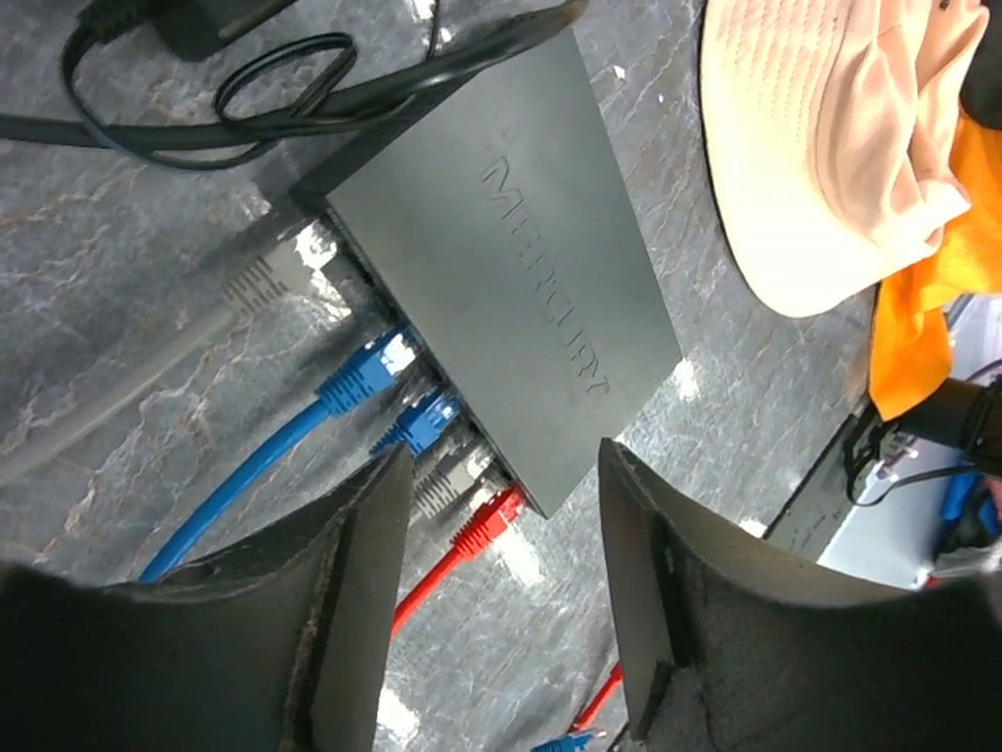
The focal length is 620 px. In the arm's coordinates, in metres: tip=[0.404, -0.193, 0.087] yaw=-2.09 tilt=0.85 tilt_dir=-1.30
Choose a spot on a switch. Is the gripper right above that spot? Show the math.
Switch: at (501, 235)
Where the gripper would land: (384, 391)
Gap right in the picture: about 0.039 m
Gap up in the picture: about 0.047 m
Picture right, in the arm's axes = (cos(yaw), sin(yaw)) = (cos(-2.09), sin(-2.09)) = (-0.496, -0.868)
Picture up, in the arm's axes = (-sin(yaw), cos(yaw)) = (0.868, -0.496)
Move = gap right * picture right + gap up * picture up = 0.039 * (-0.496, -0.868) + 0.047 * (0.868, -0.496) = (0.021, -0.057) m
New position = tip + move = (0.404, -0.193) + (0.021, -0.057) = (0.425, -0.250) m
Length of the move = sqrt(0.021^2 + (-0.057)^2) = 0.061 m
Lined up (within 0.02 m)? 0.061 >= 0.02, so no
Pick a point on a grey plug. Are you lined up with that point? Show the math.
Grey plug: at (446, 478)
Where the gripper would land: (384, 391)
Gap right in the picture: about 0.024 m
Gap up in the picture: about -0.040 m
Picture right, in the arm's axes = (cos(yaw), sin(yaw)) = (cos(-2.09), sin(-2.09)) = (-0.496, -0.868)
Picture up, in the arm's axes = (-sin(yaw), cos(yaw)) = (0.868, -0.496)
Move = gap right * picture right + gap up * picture up = 0.024 * (-0.496, -0.868) + (-0.040) * (0.868, -0.496) = (-0.047, -0.001) m
New position = tip + move = (0.404, -0.193) + (-0.047, -0.001) = (0.357, -0.194) m
Length of the move = sqrt((-0.047)^2 + (-0.001)^2) = 0.047 m
Lined up (within 0.02 m)? 0.047 >= 0.02, so no
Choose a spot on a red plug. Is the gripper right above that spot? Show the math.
Red plug: at (490, 517)
Where the gripper would land: (384, 391)
Gap right in the picture: about 0.043 m
Gap up in the picture: about -0.064 m
Picture right, in the arm's axes = (cos(yaw), sin(yaw)) = (cos(-2.09), sin(-2.09)) = (-0.496, -0.868)
Picture up, in the arm's axes = (-sin(yaw), cos(yaw)) = (0.868, -0.496)
Move = gap right * picture right + gap up * picture up = 0.043 * (-0.496, -0.868) + (-0.064) * (0.868, -0.496) = (-0.077, -0.006) m
New position = tip + move = (0.404, -0.193) + (-0.077, -0.006) = (0.327, -0.199) m
Length of the move = sqrt((-0.077)^2 + (-0.006)^2) = 0.077 m
Lined up (within 0.02 m)? 0.077 >= 0.02, so no
